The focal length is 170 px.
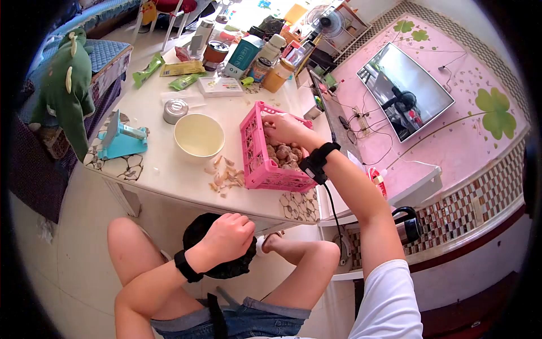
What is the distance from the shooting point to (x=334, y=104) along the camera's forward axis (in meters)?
1.80

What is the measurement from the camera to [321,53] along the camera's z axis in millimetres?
2204

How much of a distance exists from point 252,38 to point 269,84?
0.769 feet

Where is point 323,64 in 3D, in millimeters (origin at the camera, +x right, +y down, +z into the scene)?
(799, -1741, 2251)

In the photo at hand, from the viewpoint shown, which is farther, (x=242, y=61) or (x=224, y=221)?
(x=242, y=61)

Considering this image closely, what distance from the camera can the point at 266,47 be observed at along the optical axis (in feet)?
2.15

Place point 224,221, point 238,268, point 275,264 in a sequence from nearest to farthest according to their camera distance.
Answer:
point 224,221, point 238,268, point 275,264

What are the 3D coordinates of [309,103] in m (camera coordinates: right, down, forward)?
(0.376, -0.734, 1.649)

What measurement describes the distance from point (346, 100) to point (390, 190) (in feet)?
4.15

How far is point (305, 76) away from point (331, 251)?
7.209 feet

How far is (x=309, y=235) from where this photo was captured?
3.912 feet

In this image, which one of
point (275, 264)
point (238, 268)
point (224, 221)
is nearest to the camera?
point (224, 221)

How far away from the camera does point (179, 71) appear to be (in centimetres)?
44.6

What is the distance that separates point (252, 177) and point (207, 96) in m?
0.31

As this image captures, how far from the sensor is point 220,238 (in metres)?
0.27

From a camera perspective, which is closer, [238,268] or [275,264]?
[238,268]

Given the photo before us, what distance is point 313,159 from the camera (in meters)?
0.33

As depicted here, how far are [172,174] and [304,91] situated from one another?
1787mm

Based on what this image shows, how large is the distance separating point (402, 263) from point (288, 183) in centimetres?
36.2

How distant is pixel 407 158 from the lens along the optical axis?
115.7 centimetres

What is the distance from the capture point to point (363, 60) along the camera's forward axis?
1856mm

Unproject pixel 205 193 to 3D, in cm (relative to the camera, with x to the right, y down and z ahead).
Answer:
(-15.3, 4.1, 37.0)
